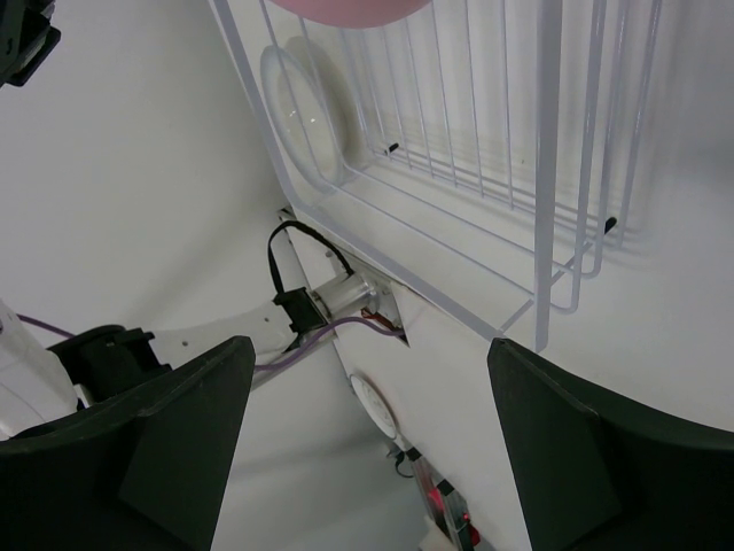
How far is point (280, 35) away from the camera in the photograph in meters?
0.523

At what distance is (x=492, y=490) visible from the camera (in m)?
0.732

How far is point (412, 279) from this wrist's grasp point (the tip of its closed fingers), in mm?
177

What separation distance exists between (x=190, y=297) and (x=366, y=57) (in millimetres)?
720

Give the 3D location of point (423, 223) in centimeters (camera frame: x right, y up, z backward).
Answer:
(5.2, 6.2, -48.8)

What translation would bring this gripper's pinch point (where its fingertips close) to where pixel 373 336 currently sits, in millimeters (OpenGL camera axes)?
(-1, -84, -709)

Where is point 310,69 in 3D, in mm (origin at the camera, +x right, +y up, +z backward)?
(-74, 239, -508)

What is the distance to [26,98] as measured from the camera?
0.702 m

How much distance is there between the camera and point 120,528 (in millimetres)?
73

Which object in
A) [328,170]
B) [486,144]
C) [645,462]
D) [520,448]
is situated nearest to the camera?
[645,462]

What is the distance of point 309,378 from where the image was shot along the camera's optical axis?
49.25 inches

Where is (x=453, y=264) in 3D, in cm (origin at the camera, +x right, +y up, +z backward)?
(8.3, 1.7, -47.9)

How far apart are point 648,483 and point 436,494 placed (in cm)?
112.9

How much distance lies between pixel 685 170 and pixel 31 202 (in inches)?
36.07

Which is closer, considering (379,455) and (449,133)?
(449,133)

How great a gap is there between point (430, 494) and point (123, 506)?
3.808 feet

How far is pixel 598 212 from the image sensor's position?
0.295 m

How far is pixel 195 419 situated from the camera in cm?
10.2

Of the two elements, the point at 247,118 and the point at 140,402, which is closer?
the point at 140,402

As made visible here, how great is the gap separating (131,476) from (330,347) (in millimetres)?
1178

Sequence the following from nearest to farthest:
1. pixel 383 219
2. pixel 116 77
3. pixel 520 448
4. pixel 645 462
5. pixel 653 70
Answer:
pixel 645 462
pixel 520 448
pixel 653 70
pixel 383 219
pixel 116 77

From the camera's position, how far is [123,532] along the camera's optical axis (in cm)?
7.3

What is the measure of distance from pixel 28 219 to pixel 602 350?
2.927ft

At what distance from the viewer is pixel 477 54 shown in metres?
0.312

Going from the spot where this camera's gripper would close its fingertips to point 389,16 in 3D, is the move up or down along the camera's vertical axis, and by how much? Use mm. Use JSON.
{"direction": "up", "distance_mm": 132}

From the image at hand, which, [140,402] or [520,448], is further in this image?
[520,448]

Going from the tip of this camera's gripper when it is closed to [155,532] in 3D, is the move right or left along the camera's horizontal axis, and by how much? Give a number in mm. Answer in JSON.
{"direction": "left", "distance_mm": 38}
